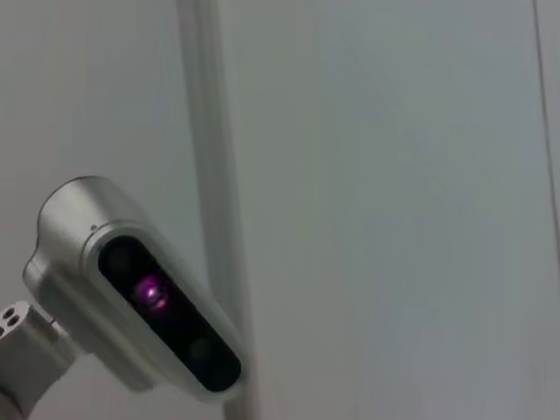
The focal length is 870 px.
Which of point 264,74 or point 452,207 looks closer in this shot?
point 452,207

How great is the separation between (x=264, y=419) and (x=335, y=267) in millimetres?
335

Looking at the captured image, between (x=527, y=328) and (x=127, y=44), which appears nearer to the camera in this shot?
(x=527, y=328)

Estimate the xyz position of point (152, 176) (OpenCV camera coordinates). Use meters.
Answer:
(-0.178, -0.047, 1.240)

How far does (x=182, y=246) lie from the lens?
125.4 centimetres

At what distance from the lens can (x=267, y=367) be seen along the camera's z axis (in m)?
1.120

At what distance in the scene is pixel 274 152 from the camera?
1015 mm

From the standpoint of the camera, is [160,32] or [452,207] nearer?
[452,207]

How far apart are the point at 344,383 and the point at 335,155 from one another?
0.239 m

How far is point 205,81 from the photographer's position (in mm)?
1218

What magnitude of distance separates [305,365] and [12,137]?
0.513 m

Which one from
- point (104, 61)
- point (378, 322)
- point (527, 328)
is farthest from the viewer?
point (104, 61)

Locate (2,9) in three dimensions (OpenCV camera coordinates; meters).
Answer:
(-0.366, -0.266, 1.191)

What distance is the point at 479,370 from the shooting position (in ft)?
2.208

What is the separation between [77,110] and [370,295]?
0.571 meters

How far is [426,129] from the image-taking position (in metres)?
0.706

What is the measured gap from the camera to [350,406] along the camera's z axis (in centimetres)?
90.2

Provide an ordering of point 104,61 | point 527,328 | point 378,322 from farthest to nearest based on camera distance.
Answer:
point 104,61 → point 378,322 → point 527,328

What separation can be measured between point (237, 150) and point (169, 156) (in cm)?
14.7

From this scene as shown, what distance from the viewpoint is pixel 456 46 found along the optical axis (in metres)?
0.655

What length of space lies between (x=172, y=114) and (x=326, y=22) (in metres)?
0.438

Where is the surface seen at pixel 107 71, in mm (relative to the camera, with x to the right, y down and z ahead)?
(-236, -191, 1222)

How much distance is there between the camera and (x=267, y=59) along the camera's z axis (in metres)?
1.006
